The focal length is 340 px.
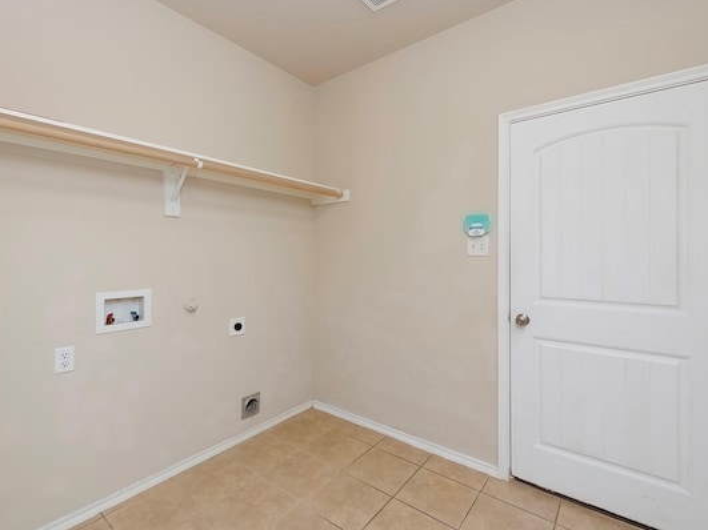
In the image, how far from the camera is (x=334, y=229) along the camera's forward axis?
269 cm

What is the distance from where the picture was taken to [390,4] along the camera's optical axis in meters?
1.90

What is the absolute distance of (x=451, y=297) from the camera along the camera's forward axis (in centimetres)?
216

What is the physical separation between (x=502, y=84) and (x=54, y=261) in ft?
8.08

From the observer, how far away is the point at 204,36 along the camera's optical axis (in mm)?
2019

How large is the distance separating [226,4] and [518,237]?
208cm

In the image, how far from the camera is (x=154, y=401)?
71.2 inches

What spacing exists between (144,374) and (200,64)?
1.85 meters

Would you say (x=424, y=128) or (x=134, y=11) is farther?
(x=424, y=128)

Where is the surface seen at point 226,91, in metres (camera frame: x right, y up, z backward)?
(-0.84, 1.14, -2.15)

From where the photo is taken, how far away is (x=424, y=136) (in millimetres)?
2242

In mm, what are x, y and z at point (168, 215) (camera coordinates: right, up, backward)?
(-1045, 282, -1835)

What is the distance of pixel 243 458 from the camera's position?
207 centimetres

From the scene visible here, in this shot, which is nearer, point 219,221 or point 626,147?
point 626,147

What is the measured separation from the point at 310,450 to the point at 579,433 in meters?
1.51

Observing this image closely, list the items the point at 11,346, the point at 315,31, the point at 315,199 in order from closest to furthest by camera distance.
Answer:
the point at 11,346 < the point at 315,31 < the point at 315,199

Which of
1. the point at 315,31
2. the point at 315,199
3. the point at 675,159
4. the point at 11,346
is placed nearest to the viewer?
the point at 11,346

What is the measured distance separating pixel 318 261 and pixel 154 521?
6.14 feet

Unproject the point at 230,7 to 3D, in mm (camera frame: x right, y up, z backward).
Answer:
(-706, 1461, -1855)

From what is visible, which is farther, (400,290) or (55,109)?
(400,290)

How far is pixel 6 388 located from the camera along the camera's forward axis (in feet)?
4.36

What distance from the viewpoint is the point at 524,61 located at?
6.25ft

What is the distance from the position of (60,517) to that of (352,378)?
1.76 metres
